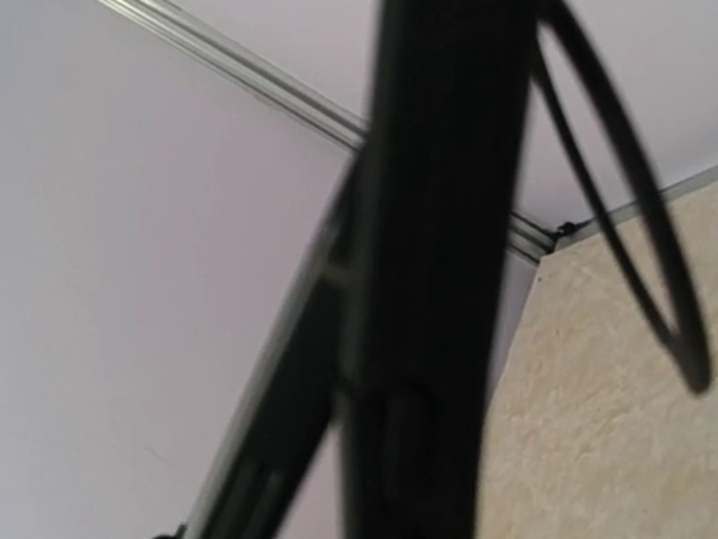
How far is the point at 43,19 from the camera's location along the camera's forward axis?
2.738 feet

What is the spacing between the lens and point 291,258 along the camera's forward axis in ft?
2.880

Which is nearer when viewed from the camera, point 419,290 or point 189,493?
point 419,290

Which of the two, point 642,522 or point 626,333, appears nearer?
point 642,522

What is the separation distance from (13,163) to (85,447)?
29.0cm

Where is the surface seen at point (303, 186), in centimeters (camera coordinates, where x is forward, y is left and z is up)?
(90.4, 6.2, 9.2)

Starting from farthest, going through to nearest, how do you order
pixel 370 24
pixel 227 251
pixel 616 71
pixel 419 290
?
1. pixel 227 251
2. pixel 370 24
3. pixel 616 71
4. pixel 419 290

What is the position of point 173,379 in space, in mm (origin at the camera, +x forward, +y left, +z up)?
(797, 184, -109)

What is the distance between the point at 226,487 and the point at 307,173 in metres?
0.856

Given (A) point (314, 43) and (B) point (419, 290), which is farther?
(A) point (314, 43)

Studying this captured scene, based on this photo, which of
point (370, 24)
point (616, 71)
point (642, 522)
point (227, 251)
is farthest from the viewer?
point (227, 251)

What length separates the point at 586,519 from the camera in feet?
2.036

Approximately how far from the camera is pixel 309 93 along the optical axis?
906mm

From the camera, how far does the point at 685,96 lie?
674 millimetres

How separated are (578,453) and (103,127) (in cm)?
57.2

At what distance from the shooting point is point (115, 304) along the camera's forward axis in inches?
31.26

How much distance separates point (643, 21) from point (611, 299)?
267 millimetres

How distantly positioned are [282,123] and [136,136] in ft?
0.544

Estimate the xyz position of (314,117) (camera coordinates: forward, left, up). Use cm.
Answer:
(91.3, 5.1, 17.2)

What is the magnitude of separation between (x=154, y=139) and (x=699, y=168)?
55.9cm

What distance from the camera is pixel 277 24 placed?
82.8cm

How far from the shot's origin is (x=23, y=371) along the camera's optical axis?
743 mm

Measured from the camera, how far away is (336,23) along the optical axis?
786 millimetres
